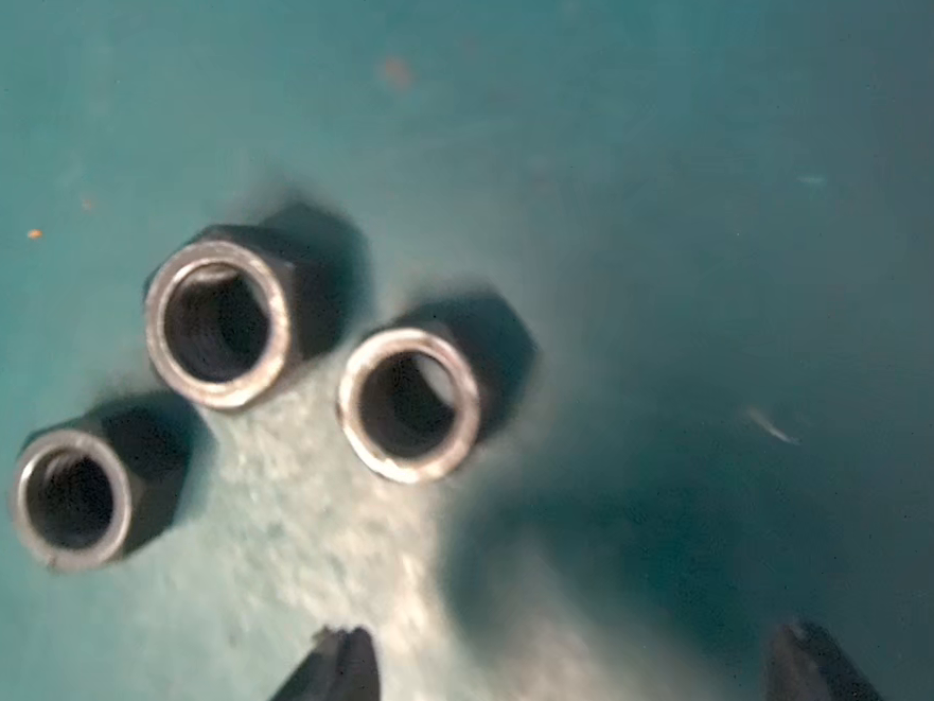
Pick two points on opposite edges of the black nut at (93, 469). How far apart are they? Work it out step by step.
Actual size ~ 2.0 cm
Edge pixels: (74, 421), (126, 554)
Apparent size = sqrt((126 - 74)**2 + (554 - 421)**2) = 143 px
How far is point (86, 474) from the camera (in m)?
0.11
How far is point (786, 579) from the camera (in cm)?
10.7
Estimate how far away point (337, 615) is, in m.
0.11
